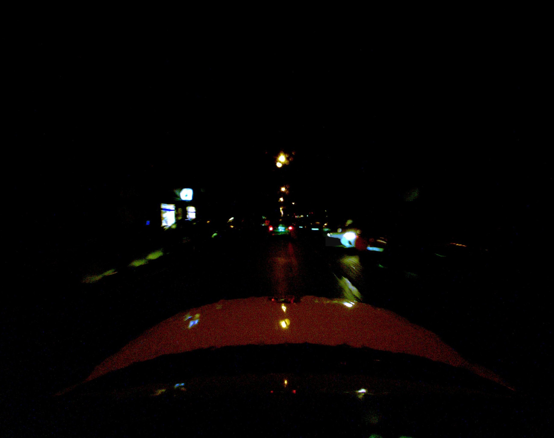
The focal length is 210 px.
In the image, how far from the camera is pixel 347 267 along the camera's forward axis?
259 inches

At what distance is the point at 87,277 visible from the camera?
15.2 ft

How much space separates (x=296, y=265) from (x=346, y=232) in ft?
11.7

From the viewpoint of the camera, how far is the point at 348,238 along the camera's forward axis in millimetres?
9171

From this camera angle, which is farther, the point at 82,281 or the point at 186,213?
the point at 186,213

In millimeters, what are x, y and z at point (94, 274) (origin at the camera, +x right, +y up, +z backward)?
(-4307, -1281, -4779)

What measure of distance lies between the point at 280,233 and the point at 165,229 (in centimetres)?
1013

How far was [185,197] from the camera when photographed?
53.8 ft

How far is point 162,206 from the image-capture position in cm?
1406

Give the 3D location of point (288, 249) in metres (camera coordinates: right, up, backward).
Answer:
(0.41, -1.61, -10.57)

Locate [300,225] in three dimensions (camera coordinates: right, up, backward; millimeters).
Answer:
(2151, -883, -23111)

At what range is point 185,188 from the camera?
17.5 meters

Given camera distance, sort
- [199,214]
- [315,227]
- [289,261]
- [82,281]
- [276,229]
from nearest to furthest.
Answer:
[82,281], [289,261], [315,227], [276,229], [199,214]

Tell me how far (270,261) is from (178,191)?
12.2m

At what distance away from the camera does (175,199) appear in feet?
51.8

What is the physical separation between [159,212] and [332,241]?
11.1 meters

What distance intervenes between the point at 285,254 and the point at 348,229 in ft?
10.1

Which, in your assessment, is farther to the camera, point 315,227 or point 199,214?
point 199,214

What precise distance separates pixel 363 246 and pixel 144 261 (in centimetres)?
709

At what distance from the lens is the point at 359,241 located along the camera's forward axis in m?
7.32

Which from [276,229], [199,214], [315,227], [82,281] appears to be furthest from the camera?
[199,214]

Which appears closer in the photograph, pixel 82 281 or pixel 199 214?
pixel 82 281

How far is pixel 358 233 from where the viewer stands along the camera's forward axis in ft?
24.6
